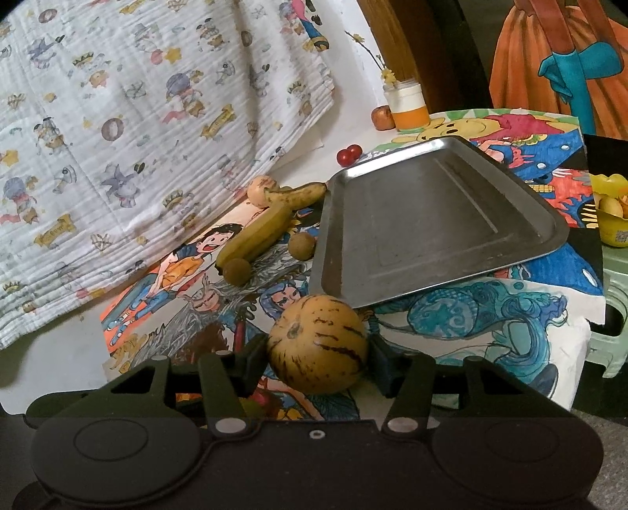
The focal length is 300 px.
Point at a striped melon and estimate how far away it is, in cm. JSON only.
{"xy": [318, 345], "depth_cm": 12.9}
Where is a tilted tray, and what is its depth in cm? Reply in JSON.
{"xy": [428, 220], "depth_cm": 25.5}
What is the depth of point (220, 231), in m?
0.46
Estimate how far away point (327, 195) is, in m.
0.37
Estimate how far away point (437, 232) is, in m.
0.23
